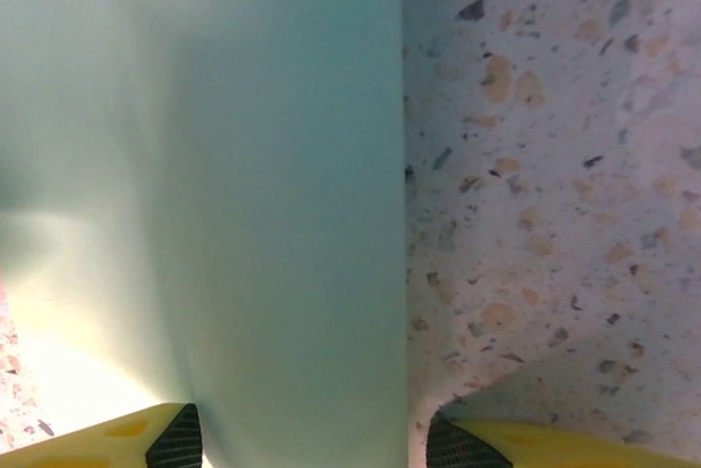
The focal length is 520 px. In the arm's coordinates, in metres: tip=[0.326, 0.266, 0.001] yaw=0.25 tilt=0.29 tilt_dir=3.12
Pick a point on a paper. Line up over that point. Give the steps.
Paper: pixel (226, 179)
Going straight down, the gripper lands at: (328, 428)
Offset right in the image ≈ -0.017 m
Offset up in the image ≈ 0.044 m
Image right, in the arm's axes = (cos(yaw), sin(yaw)) = (cos(0.25), sin(0.25)) = (0.969, 0.247)
Image up, in the arm's axes = (-sin(yaw), cos(yaw)) = (-0.247, 0.969)
Move = offset right * image right + offset up * image up = -0.017 * (0.969, 0.247) + 0.044 * (-0.247, 0.969) = (-0.027, 0.038) m
Goal = tip + move = (0.326, 0.266) + (-0.027, 0.038) = (0.299, 0.304) m
Length of the move = sqrt((-0.027)^2 + 0.038^2) = 0.047 m
Lined up to begin with (within 0.02 m)? 0.047 >= 0.02, so no
